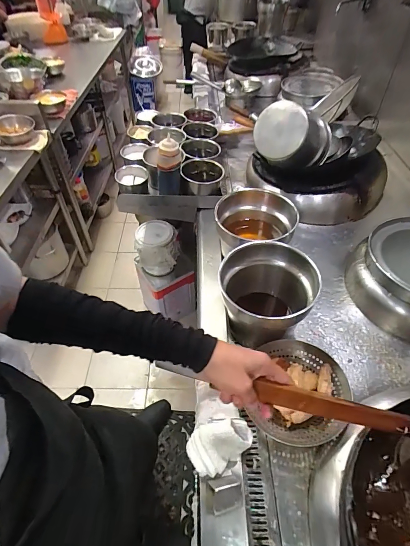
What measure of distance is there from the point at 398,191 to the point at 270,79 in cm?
105.6

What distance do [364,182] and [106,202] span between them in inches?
71.04

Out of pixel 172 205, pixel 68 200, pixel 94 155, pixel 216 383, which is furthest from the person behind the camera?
pixel 94 155

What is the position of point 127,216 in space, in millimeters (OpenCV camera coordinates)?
(-564, -408, 2257)

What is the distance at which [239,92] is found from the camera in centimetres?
175.6

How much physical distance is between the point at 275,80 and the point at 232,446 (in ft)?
6.236

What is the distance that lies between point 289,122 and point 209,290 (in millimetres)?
564

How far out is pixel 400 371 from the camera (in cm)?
80.7

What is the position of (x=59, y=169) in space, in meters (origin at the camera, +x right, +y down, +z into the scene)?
(-0.776, -0.553, 1.651)

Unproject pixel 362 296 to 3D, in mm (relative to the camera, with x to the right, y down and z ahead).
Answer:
(455, 67, 919)

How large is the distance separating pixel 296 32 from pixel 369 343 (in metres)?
2.007

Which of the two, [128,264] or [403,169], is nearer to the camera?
[403,169]

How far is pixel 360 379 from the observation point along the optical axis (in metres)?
0.804

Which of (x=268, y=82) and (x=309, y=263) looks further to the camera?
(x=268, y=82)

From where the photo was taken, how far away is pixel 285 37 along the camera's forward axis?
6.446 ft

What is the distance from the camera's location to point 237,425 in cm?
64.8

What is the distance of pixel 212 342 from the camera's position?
0.428 m

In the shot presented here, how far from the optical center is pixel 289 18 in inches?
71.70

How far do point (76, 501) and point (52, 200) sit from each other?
5.230ft

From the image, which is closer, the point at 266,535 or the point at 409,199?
the point at 266,535

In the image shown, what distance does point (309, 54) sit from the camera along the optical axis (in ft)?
6.809

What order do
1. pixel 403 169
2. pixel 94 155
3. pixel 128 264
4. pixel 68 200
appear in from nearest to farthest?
pixel 403 169 < pixel 68 200 < pixel 128 264 < pixel 94 155

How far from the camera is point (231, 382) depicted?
403 millimetres
